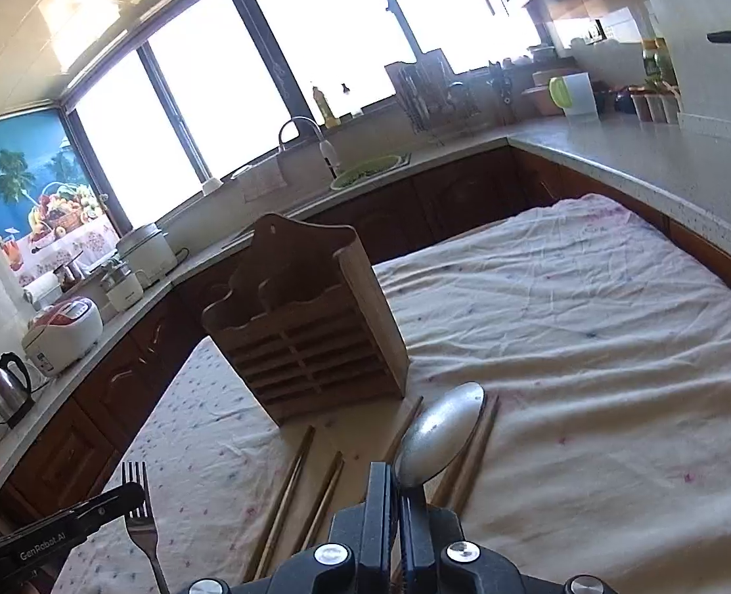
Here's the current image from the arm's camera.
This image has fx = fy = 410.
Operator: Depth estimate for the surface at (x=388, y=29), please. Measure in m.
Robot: 1.725
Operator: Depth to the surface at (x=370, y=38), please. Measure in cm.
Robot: 175.6
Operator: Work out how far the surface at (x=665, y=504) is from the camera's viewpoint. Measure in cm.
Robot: 15.3
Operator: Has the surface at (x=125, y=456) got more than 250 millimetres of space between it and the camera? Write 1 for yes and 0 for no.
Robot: 1
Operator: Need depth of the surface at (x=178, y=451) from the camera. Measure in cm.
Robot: 42.8
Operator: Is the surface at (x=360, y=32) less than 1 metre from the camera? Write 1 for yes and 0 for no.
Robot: 0
